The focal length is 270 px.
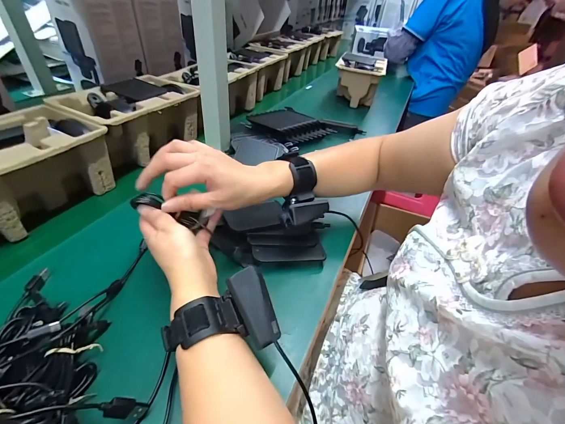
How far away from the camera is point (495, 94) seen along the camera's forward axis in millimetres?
250

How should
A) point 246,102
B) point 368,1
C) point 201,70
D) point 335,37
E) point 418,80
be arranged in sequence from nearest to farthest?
point 201,70 → point 246,102 → point 418,80 → point 335,37 → point 368,1

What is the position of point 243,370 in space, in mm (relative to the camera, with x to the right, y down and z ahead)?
(-32, 127, 219)

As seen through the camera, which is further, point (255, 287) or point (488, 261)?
point (255, 287)

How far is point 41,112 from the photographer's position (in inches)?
17.37

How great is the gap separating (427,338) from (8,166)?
1.541ft

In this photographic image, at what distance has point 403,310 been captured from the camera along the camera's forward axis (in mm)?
245

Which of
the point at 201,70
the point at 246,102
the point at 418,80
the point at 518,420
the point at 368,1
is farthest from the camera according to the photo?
the point at 368,1

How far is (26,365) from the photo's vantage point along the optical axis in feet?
0.757

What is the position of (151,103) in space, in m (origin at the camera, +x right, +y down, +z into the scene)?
(-0.235, -0.195, 0.491)

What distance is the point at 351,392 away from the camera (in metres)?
0.313

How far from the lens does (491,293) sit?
0.573 feet

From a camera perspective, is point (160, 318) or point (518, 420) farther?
point (160, 318)

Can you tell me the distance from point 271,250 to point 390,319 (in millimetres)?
168

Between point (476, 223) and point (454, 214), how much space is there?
0.039m

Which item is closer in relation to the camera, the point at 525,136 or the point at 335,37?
the point at 525,136

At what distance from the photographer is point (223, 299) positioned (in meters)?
0.257

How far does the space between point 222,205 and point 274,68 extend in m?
0.702

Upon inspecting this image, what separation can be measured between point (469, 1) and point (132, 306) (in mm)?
1388

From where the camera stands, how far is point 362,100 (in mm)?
848

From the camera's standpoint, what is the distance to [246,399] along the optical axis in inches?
7.91

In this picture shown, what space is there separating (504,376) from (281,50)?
0.974 metres

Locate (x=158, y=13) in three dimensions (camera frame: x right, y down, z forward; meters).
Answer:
(-0.337, -0.538, 0.745)
